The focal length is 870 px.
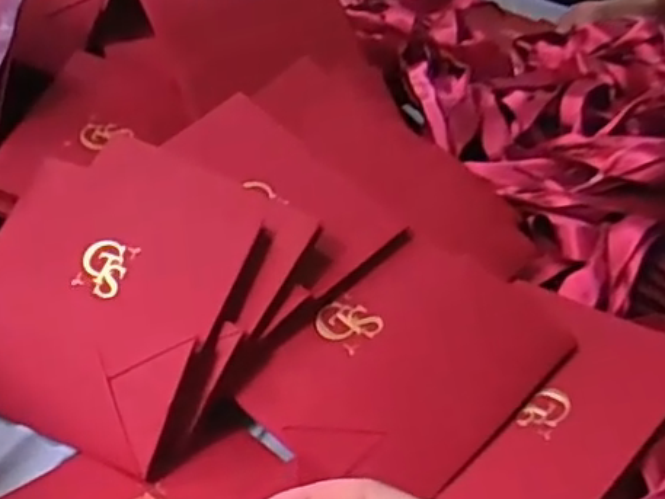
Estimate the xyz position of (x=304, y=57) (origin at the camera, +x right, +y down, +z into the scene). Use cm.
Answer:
(-2.1, -12.2, 56.1)

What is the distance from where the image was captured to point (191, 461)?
405mm

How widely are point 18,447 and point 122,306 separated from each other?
0.278 feet

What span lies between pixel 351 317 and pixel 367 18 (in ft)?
0.885

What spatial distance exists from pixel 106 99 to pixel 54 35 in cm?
7.8

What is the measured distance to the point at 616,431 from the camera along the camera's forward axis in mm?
405

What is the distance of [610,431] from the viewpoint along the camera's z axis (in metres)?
0.405

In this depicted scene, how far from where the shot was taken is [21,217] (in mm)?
459

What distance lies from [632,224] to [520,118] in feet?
0.463

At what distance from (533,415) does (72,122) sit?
325mm

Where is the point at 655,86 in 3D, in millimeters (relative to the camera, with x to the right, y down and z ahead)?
(207, -106, 605)

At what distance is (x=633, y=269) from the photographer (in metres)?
0.486

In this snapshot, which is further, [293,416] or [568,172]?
[568,172]

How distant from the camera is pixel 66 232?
0.449 m

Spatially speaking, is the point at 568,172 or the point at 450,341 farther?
the point at 568,172

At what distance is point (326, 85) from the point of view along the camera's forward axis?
55.2 centimetres

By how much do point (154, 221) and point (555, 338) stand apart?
210mm

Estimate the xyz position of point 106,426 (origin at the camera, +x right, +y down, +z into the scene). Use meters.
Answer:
(-0.107, 0.083, 0.392)

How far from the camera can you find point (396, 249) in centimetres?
47.0

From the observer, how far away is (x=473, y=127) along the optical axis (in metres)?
0.593
